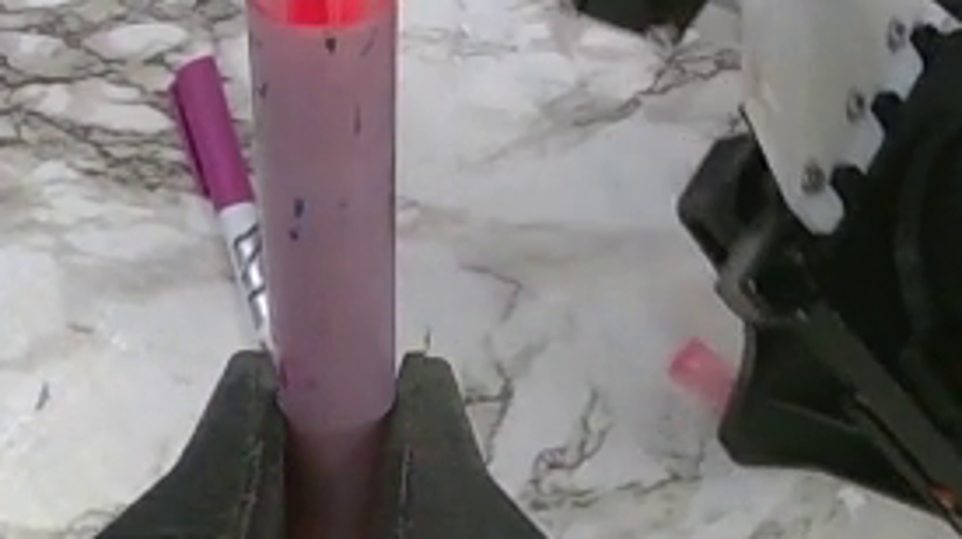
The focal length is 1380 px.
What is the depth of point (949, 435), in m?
0.264
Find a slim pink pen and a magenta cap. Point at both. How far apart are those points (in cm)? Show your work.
Slim pink pen: at (320, 162), depth ~ 10.3 cm
Magenta cap: at (215, 141), depth ~ 36.3 cm
Difference across the image ~ 4.8 cm
Depth difference = 36.3 - 10.3 = 26.0 cm
Straight-line distance = sqrt(difference across the image**2 + depth difference**2) = sqrt(4.8**2 + 26.0**2) = 26.4 cm
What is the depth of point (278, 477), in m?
0.111
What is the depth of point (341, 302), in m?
0.113
